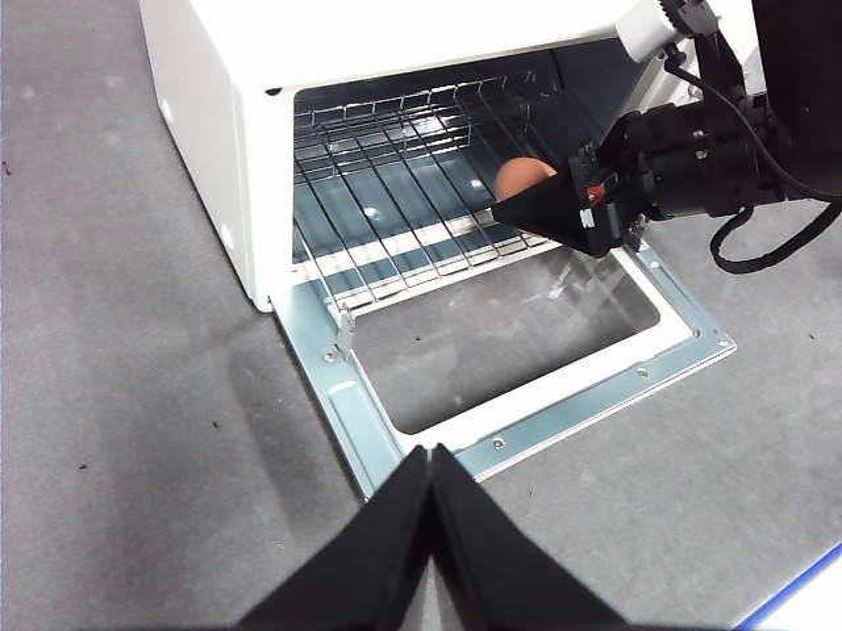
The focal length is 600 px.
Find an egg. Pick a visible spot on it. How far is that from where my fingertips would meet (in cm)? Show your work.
Where the fingertips would meet: at (435, 459), depth: about 12.3 cm
Egg: at (519, 174), depth: about 43.3 cm
Ahead = object depth - fingertip depth = 43.3 - 12.3 = 31.0 cm
Right of the fingertips: about 6.3 cm
Down from the fingertips: about -13.3 cm
Distance = sqrt(ahead^2 + right^2 + down^2) = sqrt(31.0^2 + 6.3^2 + (-13.3)^2) = 34.3 cm
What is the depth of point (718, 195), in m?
0.328
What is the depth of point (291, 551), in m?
0.339
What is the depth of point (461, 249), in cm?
44.0
